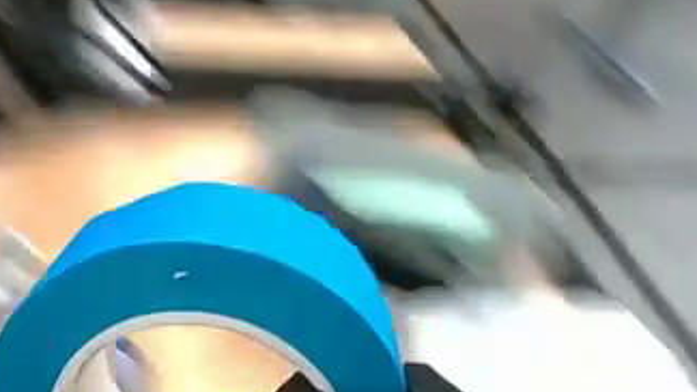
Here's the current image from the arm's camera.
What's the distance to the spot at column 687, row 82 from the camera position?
Around 3.12 m
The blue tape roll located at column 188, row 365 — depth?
Around 0.40 m
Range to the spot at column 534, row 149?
Around 2.42 m
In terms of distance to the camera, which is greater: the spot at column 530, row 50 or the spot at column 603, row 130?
The spot at column 530, row 50
